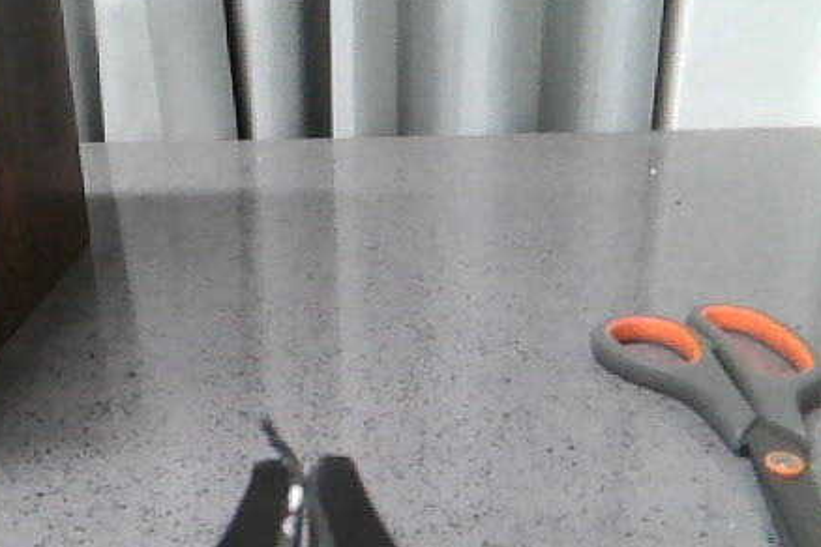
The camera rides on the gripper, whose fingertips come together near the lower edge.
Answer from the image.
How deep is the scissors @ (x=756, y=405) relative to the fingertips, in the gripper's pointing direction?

~174 millimeters

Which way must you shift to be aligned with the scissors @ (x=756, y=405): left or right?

right

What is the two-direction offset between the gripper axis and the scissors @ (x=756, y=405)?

right by 151 millimeters and down by 80 millimeters

